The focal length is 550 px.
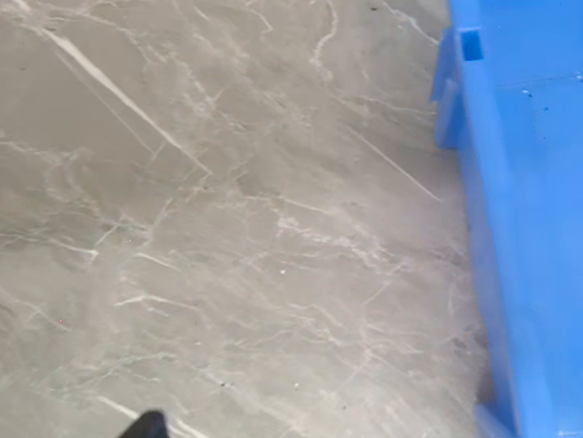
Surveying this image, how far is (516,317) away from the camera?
178 millimetres

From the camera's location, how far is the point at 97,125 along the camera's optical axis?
1.102 feet

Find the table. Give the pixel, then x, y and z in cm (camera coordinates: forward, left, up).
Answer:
(59,76), at (34.5, 13.1, 8.1)

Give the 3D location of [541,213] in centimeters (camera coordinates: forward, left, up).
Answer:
(27.7, -13.4, 0.2)

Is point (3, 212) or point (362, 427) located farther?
point (3, 212)

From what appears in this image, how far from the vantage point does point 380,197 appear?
0.30 m

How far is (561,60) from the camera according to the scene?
0.837ft

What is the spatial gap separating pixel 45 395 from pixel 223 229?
111 millimetres

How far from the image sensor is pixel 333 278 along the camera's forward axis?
29.7 cm

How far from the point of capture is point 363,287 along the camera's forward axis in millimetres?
294

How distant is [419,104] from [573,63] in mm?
87

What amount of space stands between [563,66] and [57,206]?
0.931ft

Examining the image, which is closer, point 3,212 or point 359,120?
point 359,120

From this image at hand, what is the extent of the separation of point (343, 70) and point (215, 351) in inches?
6.16

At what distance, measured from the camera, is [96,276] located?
322mm

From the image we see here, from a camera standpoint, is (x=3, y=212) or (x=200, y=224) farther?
(x=3, y=212)

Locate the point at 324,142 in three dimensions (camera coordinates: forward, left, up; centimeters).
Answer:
(30.9, -2.1, 4.2)

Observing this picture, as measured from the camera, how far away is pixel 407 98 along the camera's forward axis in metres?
0.30
